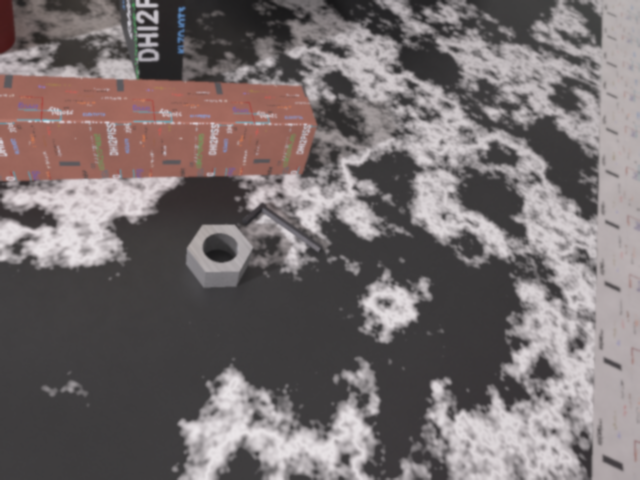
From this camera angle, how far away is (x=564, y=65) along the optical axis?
1.809ft

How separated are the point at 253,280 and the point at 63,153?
0.431 ft

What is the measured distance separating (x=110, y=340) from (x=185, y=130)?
12.6cm

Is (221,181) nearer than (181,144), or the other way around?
(181,144)

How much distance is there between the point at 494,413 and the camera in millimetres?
292

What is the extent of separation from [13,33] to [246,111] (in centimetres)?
19.1

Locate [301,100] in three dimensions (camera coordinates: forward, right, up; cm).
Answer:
(33.6, -1.2, 9.1)

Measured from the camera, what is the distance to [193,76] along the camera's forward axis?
15.62 inches

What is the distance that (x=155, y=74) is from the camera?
1.209 feet

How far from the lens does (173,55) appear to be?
0.36 m

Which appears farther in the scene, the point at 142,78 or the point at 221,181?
the point at 142,78

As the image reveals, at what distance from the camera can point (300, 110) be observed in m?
0.33

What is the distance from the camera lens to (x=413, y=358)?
30.0 cm

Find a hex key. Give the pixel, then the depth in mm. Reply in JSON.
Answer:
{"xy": [283, 223], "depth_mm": 329}

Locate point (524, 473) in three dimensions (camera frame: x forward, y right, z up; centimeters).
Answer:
(27.5, 11.0, -12.5)

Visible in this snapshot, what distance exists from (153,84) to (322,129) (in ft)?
0.44

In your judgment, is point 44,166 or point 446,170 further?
point 446,170

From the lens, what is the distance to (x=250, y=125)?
1.027 feet
